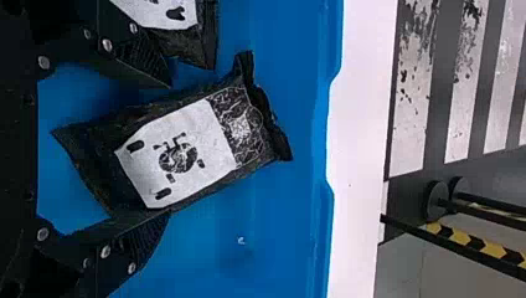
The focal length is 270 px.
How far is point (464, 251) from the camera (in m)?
1.22
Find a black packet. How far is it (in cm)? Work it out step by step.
Position in the image: (165, 152)
Edges: (86, 182), (269, 107)
Apparent size = sqrt((269 - 86)**2 + (182 - 107)**2) = 198 px
True size ~ 13.1 cm
Distance = focal length * true size / apparent size = 270 * 13.1 / 198 = 17.9 cm
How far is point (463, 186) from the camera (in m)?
2.28
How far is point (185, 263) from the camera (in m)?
0.23
